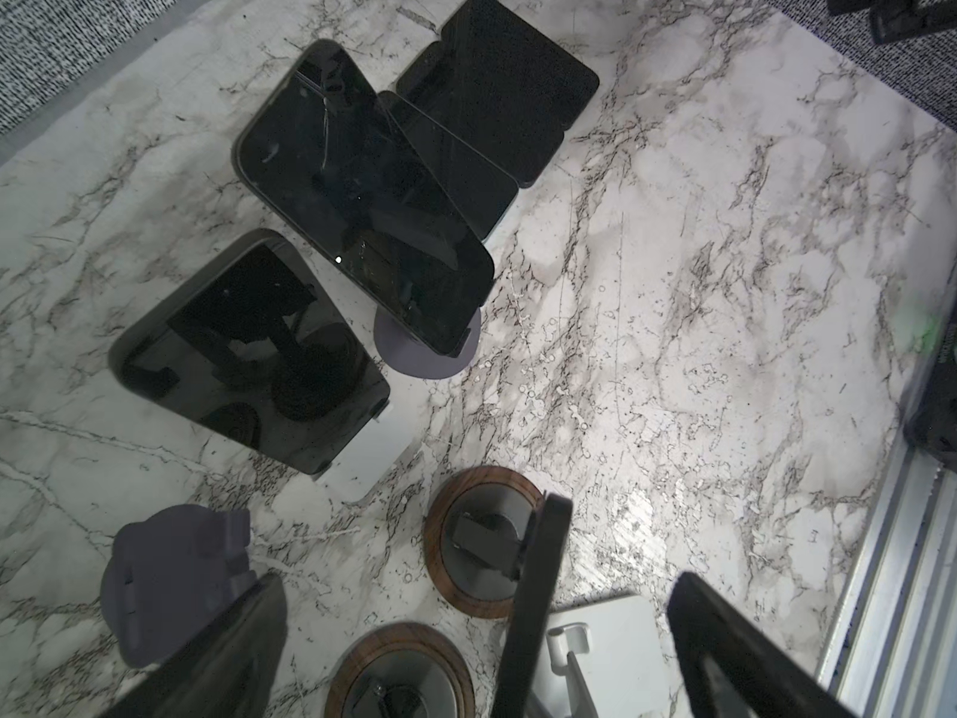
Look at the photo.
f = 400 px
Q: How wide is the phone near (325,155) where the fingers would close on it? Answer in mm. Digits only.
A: 70
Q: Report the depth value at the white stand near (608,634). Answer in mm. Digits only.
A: 274
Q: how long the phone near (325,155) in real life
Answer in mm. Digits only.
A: 147
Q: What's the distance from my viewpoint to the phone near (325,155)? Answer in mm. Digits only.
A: 177
